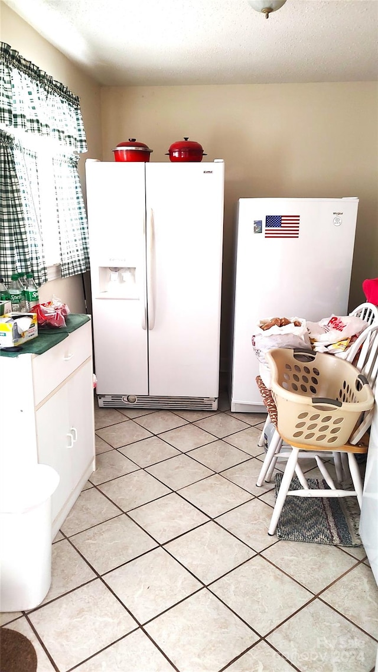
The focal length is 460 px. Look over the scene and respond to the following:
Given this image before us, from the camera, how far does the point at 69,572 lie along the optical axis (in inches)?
71.7

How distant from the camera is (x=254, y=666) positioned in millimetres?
1449

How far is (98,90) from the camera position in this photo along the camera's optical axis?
3580 millimetres

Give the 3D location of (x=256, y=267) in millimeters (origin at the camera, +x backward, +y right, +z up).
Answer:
(-3025, 439, 449)

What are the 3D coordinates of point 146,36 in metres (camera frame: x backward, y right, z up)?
(-2.59, -0.24, 1.68)

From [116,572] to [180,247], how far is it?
196 centimetres

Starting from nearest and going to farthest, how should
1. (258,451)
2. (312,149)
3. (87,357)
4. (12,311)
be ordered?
(12,311), (87,357), (258,451), (312,149)

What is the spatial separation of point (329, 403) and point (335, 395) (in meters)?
0.45

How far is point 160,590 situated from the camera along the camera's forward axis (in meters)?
1.74

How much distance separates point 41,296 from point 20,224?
0.52m

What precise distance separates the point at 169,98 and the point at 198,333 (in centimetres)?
187

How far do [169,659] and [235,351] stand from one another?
199cm

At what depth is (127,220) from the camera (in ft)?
9.88

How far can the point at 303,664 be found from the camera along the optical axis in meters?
1.46

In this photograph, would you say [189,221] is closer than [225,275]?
Yes

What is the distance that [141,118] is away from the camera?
3.63 metres

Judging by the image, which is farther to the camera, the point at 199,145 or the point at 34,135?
the point at 199,145

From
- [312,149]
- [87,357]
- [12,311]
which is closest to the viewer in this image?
[12,311]

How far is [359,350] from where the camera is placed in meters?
2.34

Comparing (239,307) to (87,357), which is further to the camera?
(239,307)

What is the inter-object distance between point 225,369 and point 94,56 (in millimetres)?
2517

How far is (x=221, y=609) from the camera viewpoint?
166cm

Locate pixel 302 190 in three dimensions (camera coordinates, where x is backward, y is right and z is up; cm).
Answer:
(-365, 90, 115)
